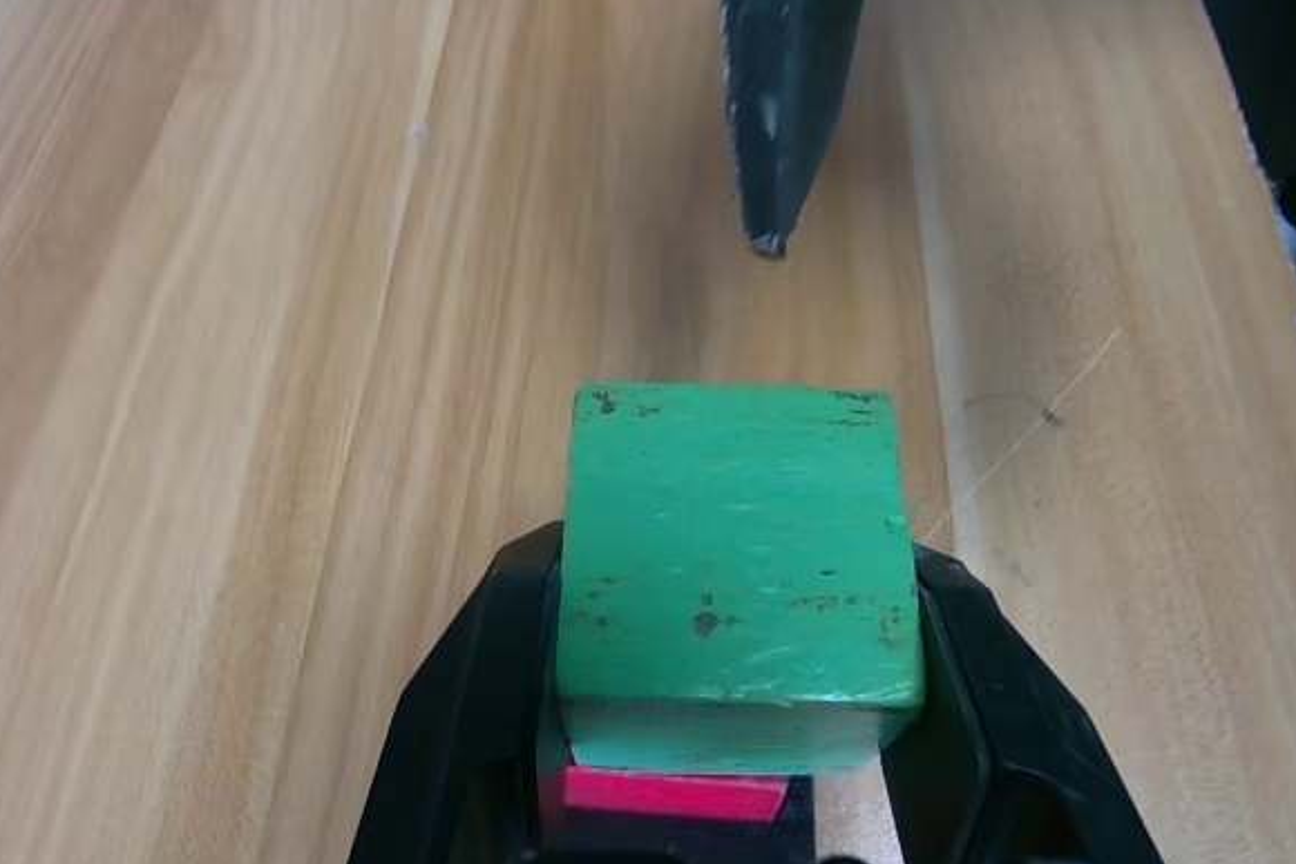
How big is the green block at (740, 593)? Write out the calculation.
Real span ≈ 5.1 cm
Opposite edges: (736, 770), (746, 389)
Span in pixels = √((746 − 736)² + (770 − 389)²) = 381 px
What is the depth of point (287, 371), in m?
0.229
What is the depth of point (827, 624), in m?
0.101
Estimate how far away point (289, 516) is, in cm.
21.0
